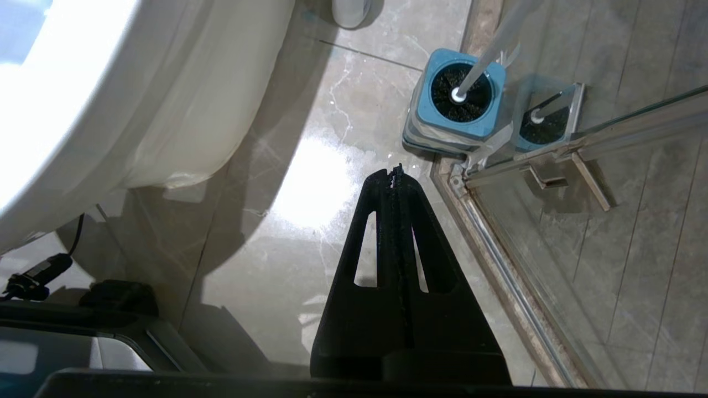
Question: Range to the holder @ [459, 99]? Reply in plain English.
Answer: The estimated depth of the holder @ [459, 99] from the camera is 0.455 meters.

Question: Let me know the depth of pixel [68, 110]. Reply in plain English.
Answer: Looking through the camera, pixel [68, 110] is about 0.205 meters away.

Question: How much distance separates the camera from pixel [641, 143]? Reply in plain English.
Answer: The camera is separated from pixel [641, 143] by 0.229 meters.

Question: Need depth of pixel [286, 197] from the camera. Reply in plain English.
Answer: The distance between the lens and pixel [286, 197] is 0.608 meters.

